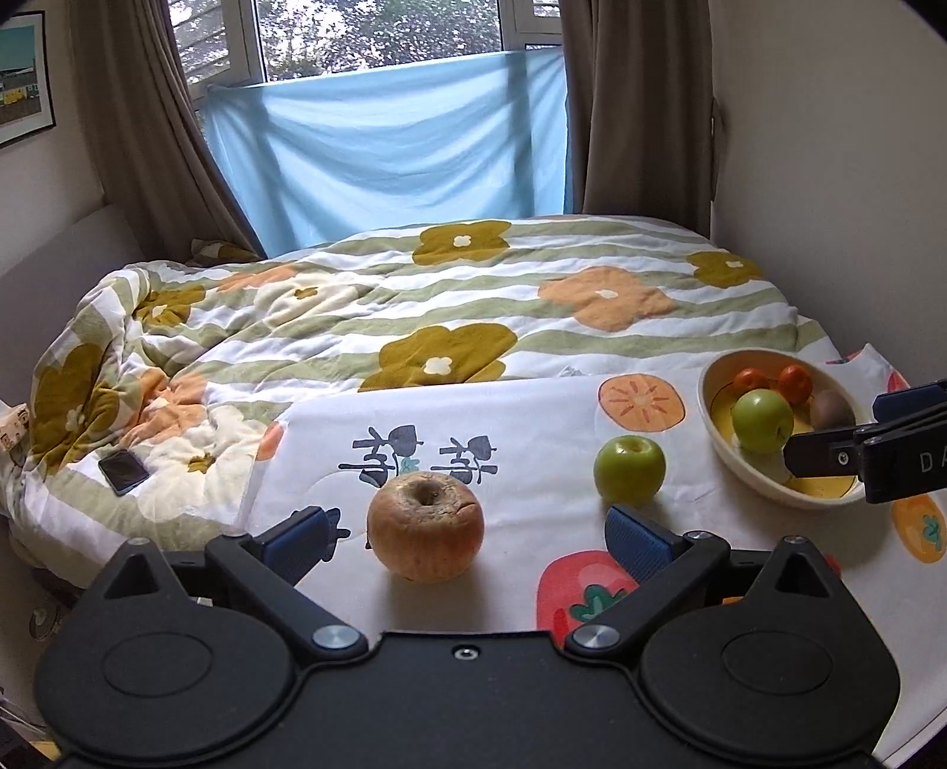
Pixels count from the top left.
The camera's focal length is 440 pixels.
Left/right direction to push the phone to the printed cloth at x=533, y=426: right.
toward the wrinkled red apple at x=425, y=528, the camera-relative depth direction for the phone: closer
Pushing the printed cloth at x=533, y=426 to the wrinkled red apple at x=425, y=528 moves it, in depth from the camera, closer
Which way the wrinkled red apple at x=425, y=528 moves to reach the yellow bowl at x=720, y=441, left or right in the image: right.
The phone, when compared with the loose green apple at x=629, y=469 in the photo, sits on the left.
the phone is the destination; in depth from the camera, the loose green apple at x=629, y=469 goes farther
